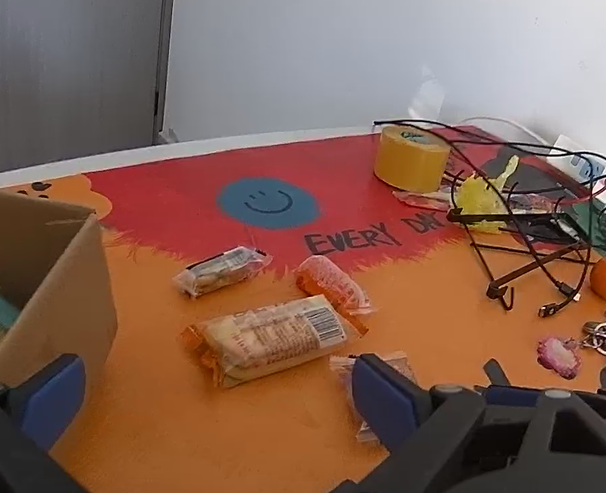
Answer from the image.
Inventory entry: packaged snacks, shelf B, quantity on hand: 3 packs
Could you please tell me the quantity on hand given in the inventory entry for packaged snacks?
3 packs
Which object, the surface at column 63, row 218 or the cardboard box @ column 65, row 264, has more distance to the camera?
the surface at column 63, row 218
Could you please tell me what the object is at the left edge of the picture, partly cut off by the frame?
It is an open brown cardboard box.
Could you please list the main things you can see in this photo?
Cardboard box, wrapped snacks, tape roll, tangled cables, painted table
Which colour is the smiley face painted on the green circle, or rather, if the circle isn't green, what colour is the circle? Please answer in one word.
Blue
Which one is deeper in the image, the biscuit pack @ column 268, row 338 or the surface at column 56, row 40?
the surface at column 56, row 40
